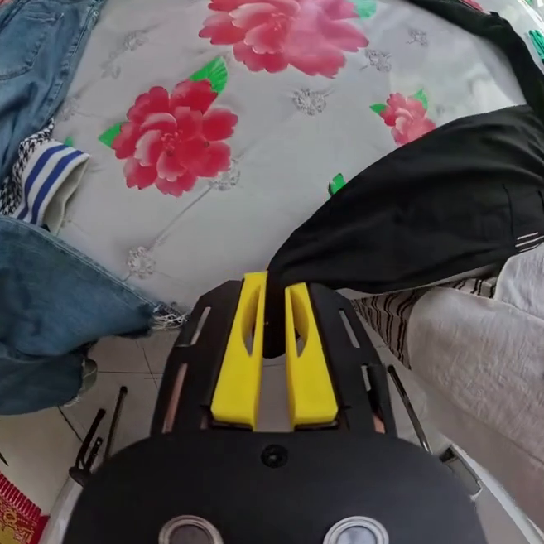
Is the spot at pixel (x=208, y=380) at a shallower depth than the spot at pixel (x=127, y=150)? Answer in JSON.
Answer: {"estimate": true}
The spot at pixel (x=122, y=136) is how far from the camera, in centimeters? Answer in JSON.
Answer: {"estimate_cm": 19.8}
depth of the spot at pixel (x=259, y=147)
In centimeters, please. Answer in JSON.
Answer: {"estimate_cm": 21.2}
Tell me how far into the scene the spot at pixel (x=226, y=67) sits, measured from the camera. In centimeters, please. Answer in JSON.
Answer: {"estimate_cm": 19.1}
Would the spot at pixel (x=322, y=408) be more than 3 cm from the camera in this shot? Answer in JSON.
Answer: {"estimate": true}
